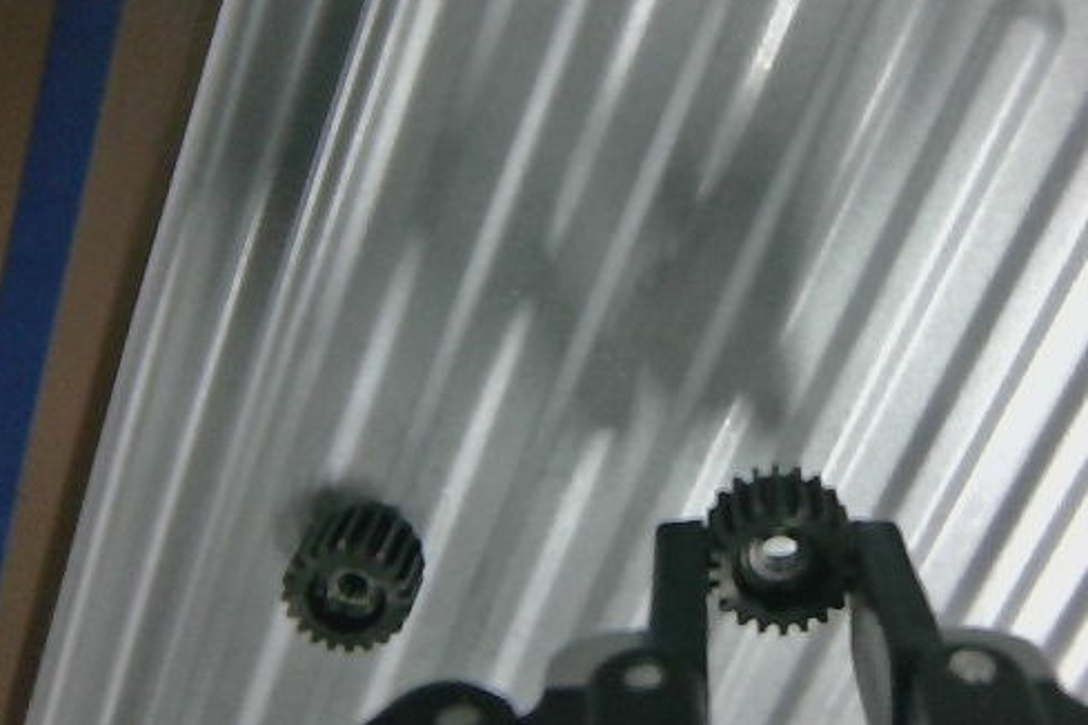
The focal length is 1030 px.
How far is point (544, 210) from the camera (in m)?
0.167
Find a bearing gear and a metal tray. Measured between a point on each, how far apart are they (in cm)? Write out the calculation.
Bearing gear: at (782, 554), depth ~ 15.1 cm
Metal tray: at (733, 76), depth ~ 16.2 cm
Gap in the image plane ~ 7.2 cm
Depth gap = 16.2 - 15.1 = 1.1 cm
Total distance = sqrt(gap in the image plane**2 + depth gap**2) = sqrt(7.2**2 + 1.1**2) = 7.3 cm
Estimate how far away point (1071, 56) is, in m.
0.162
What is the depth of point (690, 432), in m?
0.177
